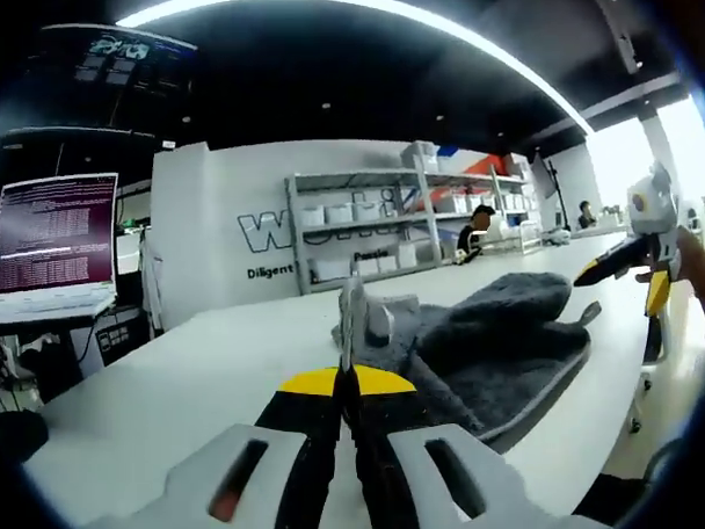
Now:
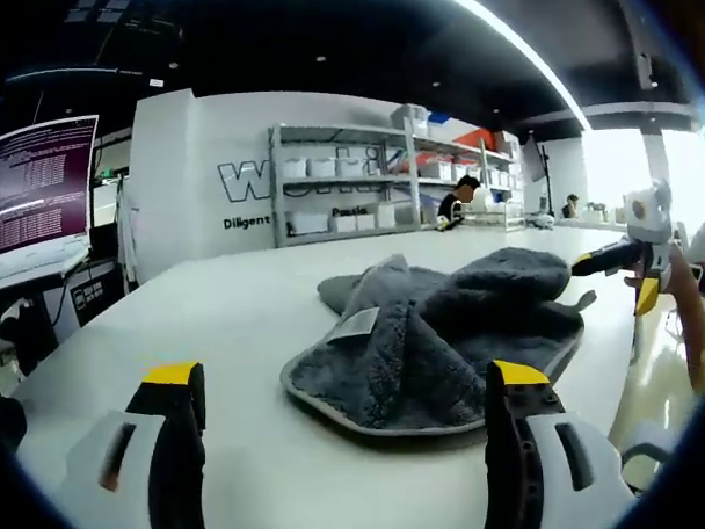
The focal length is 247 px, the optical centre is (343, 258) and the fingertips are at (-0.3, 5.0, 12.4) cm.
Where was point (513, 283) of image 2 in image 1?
[506, 310]
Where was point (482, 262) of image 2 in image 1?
[481, 293]
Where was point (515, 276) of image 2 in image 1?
[509, 303]
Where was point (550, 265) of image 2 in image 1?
[549, 284]
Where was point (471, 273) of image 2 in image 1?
[466, 306]
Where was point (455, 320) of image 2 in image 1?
[449, 353]
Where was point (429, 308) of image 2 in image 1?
[425, 344]
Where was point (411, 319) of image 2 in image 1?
[410, 356]
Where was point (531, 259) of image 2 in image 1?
[531, 281]
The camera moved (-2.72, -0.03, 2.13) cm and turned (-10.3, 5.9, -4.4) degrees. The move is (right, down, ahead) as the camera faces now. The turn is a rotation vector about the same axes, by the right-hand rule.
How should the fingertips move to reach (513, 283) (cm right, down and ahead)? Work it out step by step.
Same point in image 1: (506, 310)
Lens distortion: too large to triangulate
Depth ≈ 18.2 cm
Right of the camera ≈ 15.2 cm
Down from the camera ≈ 2.2 cm
From the fingertips = (right, down, depth) − fingertips = (15.2, 2.2, 18.2) − (-0.3, 5.0, 12.4) = (15.5, -2.8, 5.8) cm
If I closed now, would that point be between the fingertips? no
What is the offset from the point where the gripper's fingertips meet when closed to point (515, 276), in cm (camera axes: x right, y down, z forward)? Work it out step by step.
Same point in image 1: (509, 303)
Lens distortion: too large to triangulate
Depth ≈ 18.5 cm
Right of the camera ≈ 15.7 cm
Down from the camera ≈ 1.7 cm
From the fingertips = (right, down, depth) − fingertips = (15.7, 1.7, 18.5) − (-0.3, 5.0, 12.4) = (16.0, -3.3, 6.1) cm
If I closed now, would that point be between the fingertips? no
